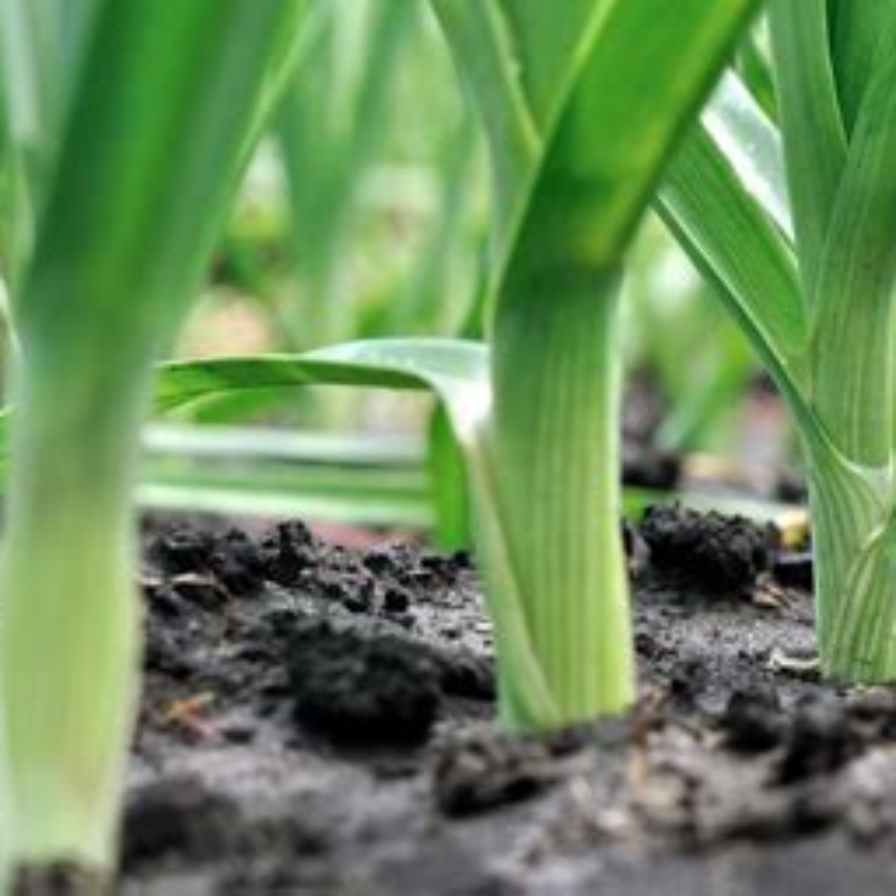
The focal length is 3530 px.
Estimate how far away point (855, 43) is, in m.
0.718
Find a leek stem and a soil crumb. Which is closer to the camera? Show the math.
Leek stem: pixel (561, 502), depth ≈ 64.1 cm
Soil crumb: pixel (708, 547), depth ≈ 82.5 cm
Depths: 64.1 < 82.5
Closer: leek stem
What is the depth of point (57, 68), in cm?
57.9
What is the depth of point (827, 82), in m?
0.709
